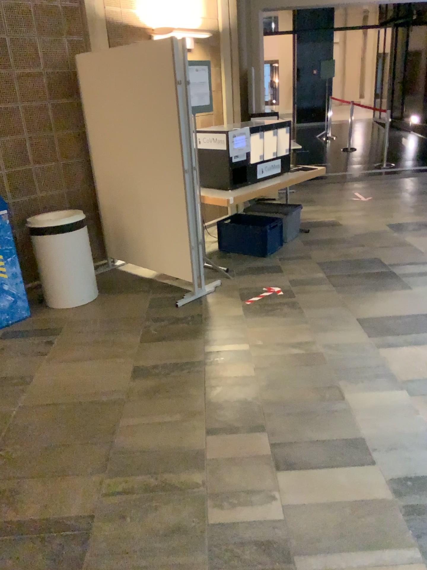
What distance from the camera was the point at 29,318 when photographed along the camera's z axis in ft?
12.1

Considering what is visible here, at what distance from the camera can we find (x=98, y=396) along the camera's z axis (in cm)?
270

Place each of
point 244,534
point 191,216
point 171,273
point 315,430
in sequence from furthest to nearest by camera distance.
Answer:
point 171,273
point 191,216
point 315,430
point 244,534

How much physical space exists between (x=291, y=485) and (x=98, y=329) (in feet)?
6.48

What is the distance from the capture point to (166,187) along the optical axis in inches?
147

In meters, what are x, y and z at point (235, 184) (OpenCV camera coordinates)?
(0.22, -0.88, 4.42)

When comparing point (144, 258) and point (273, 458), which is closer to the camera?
point (273, 458)

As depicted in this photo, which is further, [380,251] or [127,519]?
[380,251]

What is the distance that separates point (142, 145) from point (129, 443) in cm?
234

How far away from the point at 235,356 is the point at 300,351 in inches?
16.2

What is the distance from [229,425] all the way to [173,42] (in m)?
2.62

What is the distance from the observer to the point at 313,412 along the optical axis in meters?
2.43

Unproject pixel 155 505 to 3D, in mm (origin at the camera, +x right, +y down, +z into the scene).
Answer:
(-234, 932, 1940)

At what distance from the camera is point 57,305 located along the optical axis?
3840 mm

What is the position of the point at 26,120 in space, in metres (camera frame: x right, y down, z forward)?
(-1.56, -1.33, 3.95)

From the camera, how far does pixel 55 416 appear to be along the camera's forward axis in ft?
8.35

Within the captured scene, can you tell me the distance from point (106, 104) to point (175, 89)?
31.1 inches

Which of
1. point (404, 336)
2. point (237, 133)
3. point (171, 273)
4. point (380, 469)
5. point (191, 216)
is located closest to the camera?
point (380, 469)

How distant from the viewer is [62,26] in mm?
3988

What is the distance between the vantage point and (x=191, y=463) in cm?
215

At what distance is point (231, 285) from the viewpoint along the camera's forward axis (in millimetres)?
4133

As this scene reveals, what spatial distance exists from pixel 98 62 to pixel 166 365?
2554 millimetres

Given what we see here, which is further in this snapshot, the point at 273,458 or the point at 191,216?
the point at 191,216
